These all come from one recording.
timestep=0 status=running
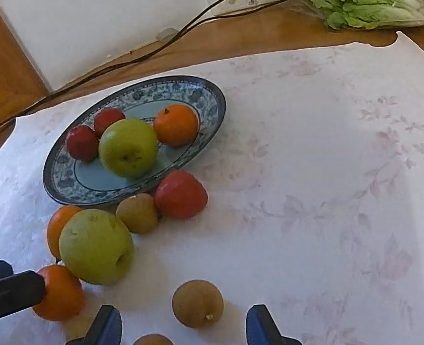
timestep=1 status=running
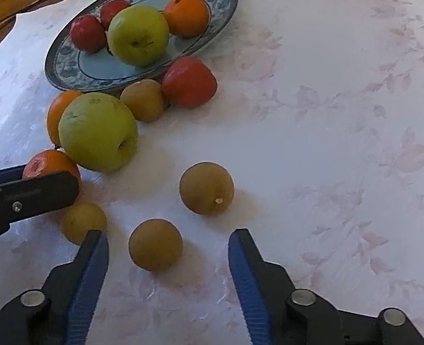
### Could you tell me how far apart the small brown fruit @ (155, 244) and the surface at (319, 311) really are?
8.0 cm.

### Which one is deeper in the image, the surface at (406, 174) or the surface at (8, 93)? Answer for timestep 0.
The surface at (8, 93).

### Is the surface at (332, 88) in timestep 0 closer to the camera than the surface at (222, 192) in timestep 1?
No.

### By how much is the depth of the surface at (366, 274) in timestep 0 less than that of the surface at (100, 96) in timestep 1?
2.4 cm.

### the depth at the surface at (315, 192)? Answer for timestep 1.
14.8 cm.

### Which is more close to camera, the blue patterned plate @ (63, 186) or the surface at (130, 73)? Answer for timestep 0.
The blue patterned plate @ (63, 186).

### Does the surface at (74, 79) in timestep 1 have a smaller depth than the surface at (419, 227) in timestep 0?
No.

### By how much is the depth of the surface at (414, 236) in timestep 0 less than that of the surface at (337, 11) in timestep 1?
6.8 cm.

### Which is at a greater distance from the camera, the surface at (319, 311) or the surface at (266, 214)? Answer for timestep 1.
The surface at (266, 214).

